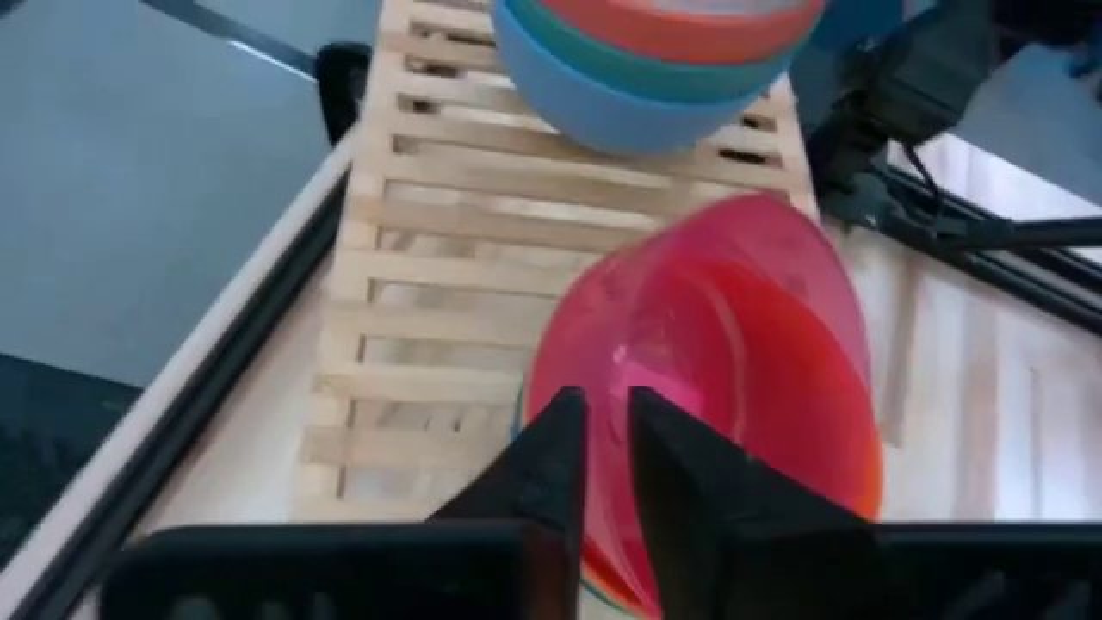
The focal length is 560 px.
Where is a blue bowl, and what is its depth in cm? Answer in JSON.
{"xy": [622, 123], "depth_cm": 23.9}
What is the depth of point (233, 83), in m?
1.440
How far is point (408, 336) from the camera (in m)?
0.248
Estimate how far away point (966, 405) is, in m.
0.524
